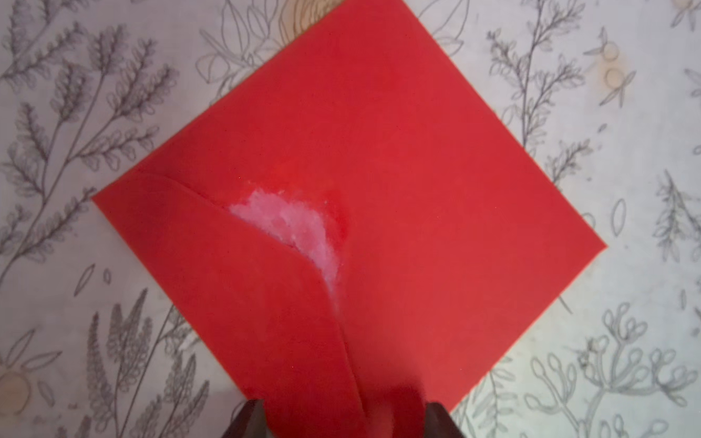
| viewer distance to the red envelope @ 406,148 | 10.1 cm |
| the floral table @ 25,51 camera distance | 9.6 cm |
| viewer distance to the spot at pixel 700,290 | 10.5 cm |
| point-to-point distance the floral table @ 25,51–the spot at pixel 650,6 | 18.6 cm |
| camera depth of the spot at pixel 68,417 | 8.9 cm |
| the spot at pixel 650,6 range from camera | 11.1 cm |
